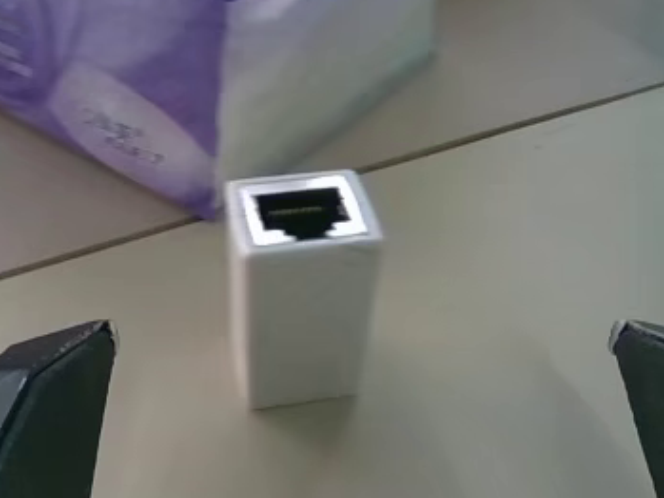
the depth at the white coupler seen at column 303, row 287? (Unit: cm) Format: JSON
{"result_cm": 11.1}
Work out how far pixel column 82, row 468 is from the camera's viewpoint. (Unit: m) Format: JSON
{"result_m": 0.091}
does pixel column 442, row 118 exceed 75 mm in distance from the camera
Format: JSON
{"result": true}
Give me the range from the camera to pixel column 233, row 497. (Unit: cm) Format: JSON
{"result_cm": 10.9}
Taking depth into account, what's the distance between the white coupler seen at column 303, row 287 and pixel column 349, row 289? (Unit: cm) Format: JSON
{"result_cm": 0.7}
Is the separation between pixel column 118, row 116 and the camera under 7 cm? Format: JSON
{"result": false}
